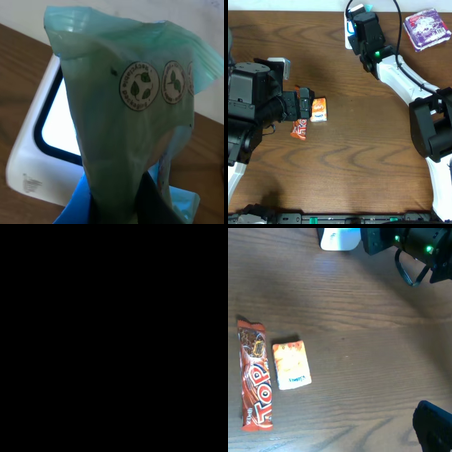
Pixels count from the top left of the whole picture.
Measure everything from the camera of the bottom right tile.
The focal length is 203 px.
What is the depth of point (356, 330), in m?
0.42
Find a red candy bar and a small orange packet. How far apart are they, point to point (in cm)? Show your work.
Red candy bar: at (254, 380), depth ≈ 32.1 cm
Small orange packet: at (291, 365), depth ≈ 33.3 cm
Offset in the image plane ≈ 6.1 cm
Depth offset = 33.3 − 32.1 = 1.2 cm
Total distance = √(offset in the image plane² + depth offset²) = √(6.1² + 1.2²) = 6.2 cm
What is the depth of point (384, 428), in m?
0.38
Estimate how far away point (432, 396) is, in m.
0.43
